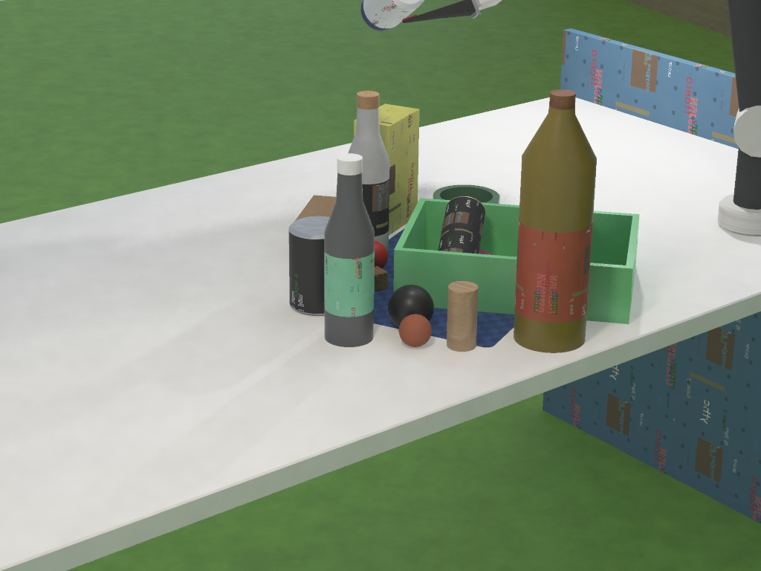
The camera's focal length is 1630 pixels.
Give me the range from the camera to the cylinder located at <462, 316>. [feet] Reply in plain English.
Somewhere near 6.4 feet.
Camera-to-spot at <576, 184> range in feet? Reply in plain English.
Looks like 6.2 feet.
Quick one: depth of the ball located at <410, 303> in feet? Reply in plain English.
6.5 feet from the camera.
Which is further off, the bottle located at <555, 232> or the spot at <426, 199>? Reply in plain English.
It's the spot at <426, 199>.
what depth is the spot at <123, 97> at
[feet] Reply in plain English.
The depth is 17.4 feet.
